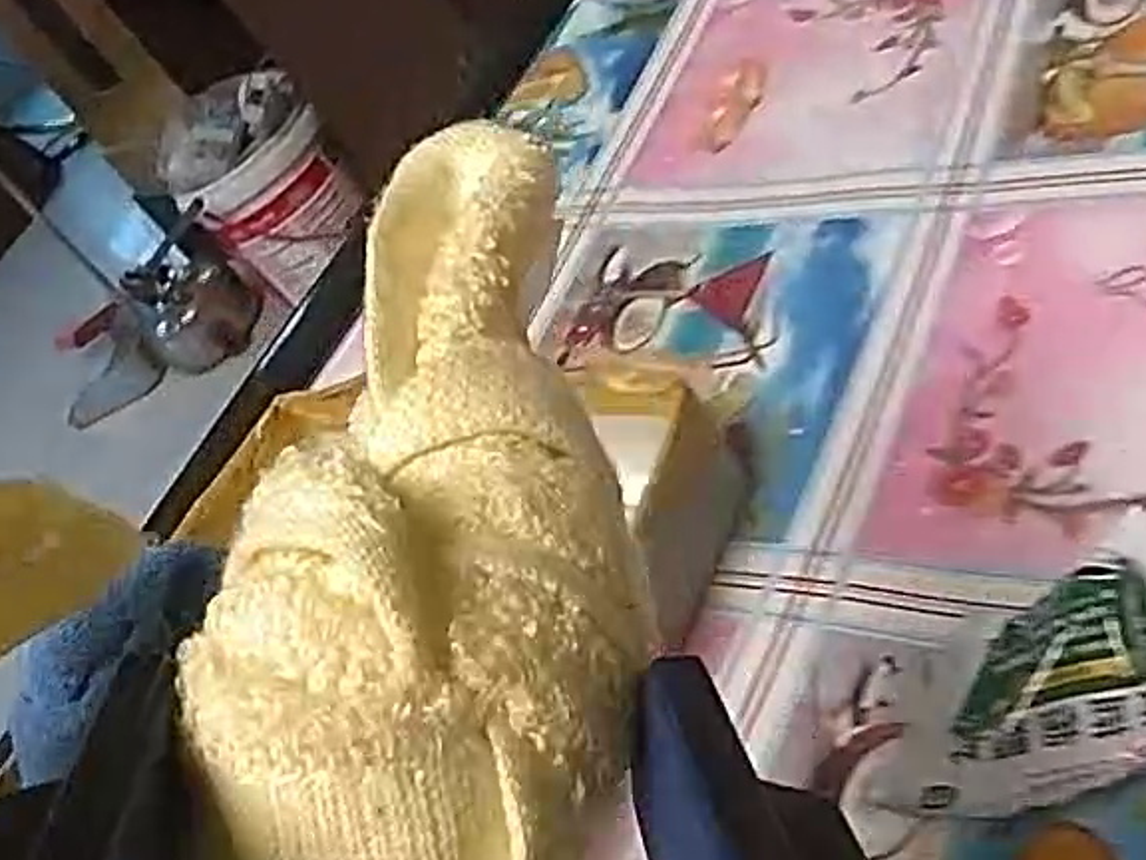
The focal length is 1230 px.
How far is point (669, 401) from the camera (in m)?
0.311
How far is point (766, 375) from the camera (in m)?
0.350
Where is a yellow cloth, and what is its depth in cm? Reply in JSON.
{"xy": [420, 649], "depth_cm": 10.5}
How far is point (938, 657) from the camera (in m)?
0.255
